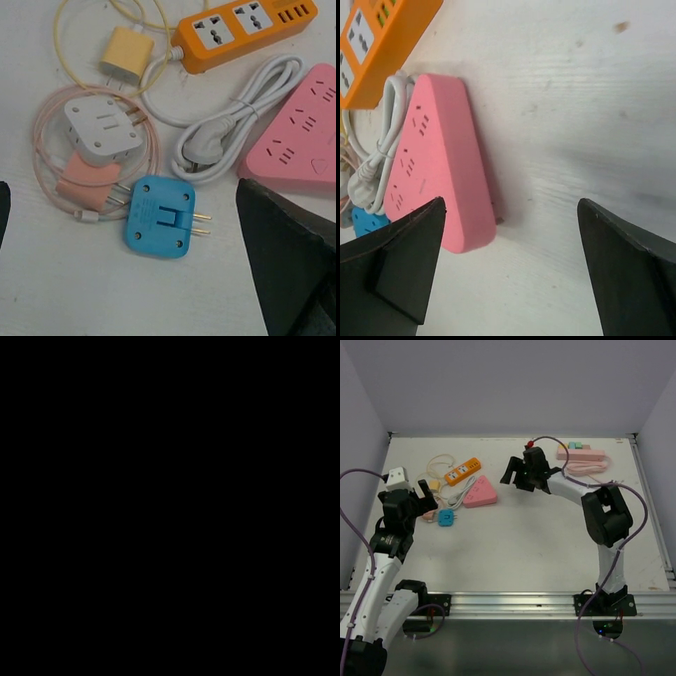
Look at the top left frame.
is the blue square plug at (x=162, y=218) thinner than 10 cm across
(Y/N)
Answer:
Y
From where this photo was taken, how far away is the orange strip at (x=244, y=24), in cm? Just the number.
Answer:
39.0
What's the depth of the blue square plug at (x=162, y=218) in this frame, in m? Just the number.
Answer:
0.323
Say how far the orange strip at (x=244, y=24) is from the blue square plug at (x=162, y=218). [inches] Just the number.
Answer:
8.2
